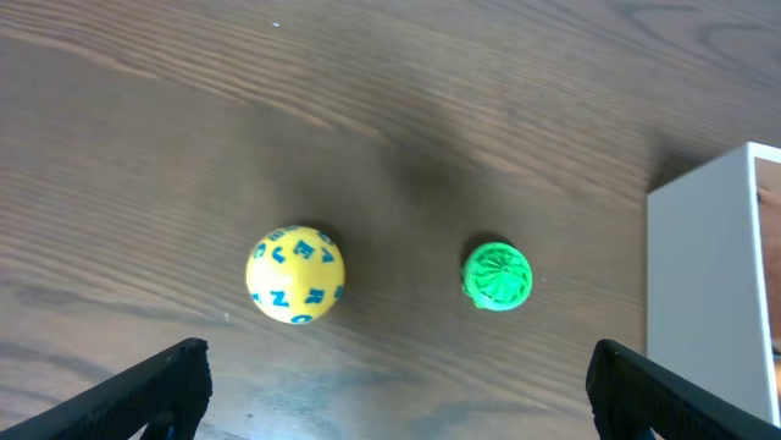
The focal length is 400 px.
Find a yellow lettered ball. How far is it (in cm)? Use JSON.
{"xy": [294, 264], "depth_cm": 24.8}
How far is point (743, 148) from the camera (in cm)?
27.4
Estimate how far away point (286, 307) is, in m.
0.25
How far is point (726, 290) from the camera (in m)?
0.26
